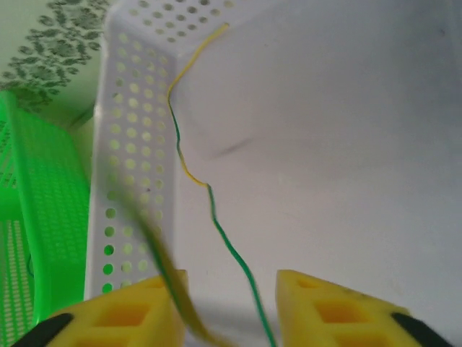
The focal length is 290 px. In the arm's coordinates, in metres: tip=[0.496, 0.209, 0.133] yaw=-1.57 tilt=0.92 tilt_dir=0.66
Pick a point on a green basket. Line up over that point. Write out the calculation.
Green basket: pixel (50, 195)
Spot straight below the gripper: (344, 263)
Error right in the image: about -0.278 m
Error up in the image: about 0.063 m
Image right, in the arm's axes = (cos(yaw), sin(yaw)) = (cos(-1.57), sin(-1.57)) = (0.001, -1.000)
Image up, in the arm's axes = (-sin(yaw), cos(yaw)) = (1.000, 0.001)
Move = error right * image right + error up * image up = -0.278 * (0.001, -1.000) + 0.063 * (1.000, 0.001) = (0.063, 0.278) m
Target = tip + move = (0.496, 0.209) + (0.063, 0.278) = (0.559, 0.487) m
Distance to move = sqrt(0.063^2 + 0.278^2) = 0.285 m
Lined up already (within 0.02 m)? 0.285 >= 0.02, so no
